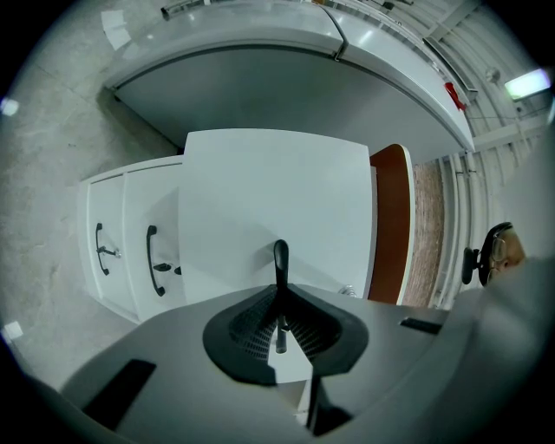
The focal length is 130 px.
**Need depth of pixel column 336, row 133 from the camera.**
19.4 in.

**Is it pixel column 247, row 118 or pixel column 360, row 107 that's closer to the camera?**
Pixel column 360, row 107.

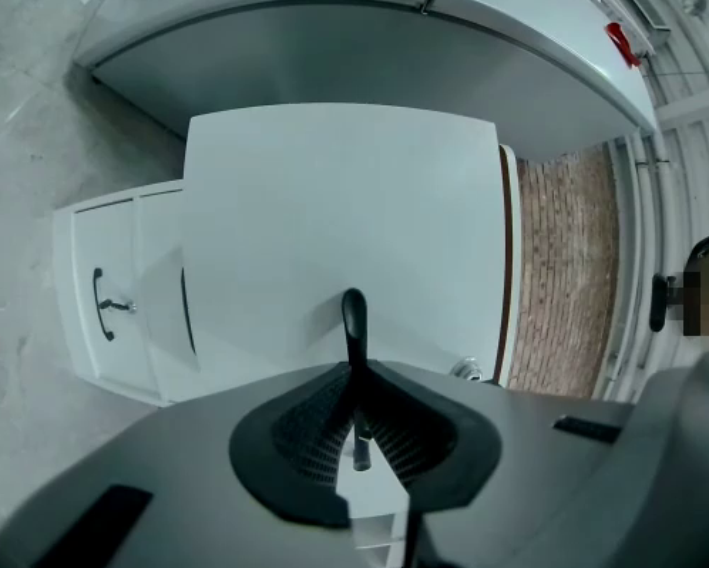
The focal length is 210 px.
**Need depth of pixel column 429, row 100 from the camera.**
16.1 in.

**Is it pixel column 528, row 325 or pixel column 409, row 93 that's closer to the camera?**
Pixel column 409, row 93.

